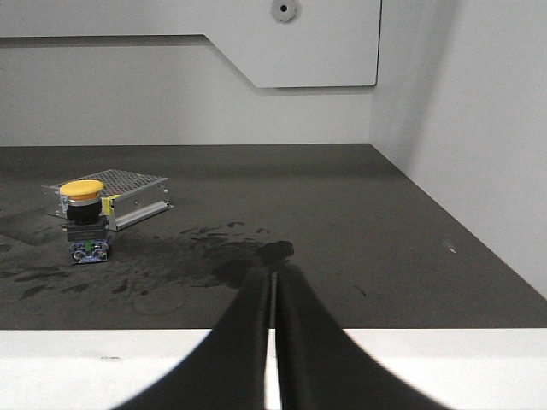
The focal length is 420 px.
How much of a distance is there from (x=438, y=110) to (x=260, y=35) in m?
0.458

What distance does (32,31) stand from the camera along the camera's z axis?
0.903m

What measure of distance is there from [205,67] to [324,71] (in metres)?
0.263

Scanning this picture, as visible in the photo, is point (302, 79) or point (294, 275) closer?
point (294, 275)

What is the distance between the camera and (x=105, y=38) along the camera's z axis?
0.927m

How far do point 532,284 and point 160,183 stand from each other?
1.388ft

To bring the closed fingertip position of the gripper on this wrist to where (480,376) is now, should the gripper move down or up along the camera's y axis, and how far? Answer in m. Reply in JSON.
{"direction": "down", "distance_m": 0.073}

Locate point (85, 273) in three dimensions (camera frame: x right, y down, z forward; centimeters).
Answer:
(-17.6, 7.7, 39.6)

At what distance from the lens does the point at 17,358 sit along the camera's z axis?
251 millimetres

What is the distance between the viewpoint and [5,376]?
239 millimetres

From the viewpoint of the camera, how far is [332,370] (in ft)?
0.229

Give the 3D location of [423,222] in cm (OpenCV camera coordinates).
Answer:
(17.8, 3.7, 50.5)

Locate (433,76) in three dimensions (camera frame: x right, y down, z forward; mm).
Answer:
(222, -160, 592)

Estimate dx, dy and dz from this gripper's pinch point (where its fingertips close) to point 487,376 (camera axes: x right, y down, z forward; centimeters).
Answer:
(11.8, 7.2, 11.6)

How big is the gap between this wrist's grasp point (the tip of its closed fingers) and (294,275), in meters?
0.016

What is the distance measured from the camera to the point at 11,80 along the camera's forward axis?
96.0 centimetres

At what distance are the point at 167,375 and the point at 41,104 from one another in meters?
1.068

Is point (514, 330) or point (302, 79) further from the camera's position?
point (302, 79)

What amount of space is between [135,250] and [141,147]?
0.577 meters

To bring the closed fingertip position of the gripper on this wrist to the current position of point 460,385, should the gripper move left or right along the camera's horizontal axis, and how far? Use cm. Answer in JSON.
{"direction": "right", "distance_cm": 10.0}

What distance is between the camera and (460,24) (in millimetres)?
514

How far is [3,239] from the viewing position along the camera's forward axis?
1.557 ft

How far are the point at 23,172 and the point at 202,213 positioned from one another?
41.8cm

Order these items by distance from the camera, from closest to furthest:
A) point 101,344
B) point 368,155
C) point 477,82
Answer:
point 101,344, point 477,82, point 368,155

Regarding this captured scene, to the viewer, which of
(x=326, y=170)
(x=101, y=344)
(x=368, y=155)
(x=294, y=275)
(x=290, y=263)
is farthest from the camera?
(x=368, y=155)

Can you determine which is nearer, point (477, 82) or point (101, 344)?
point (101, 344)

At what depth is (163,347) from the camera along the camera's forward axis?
25.8cm
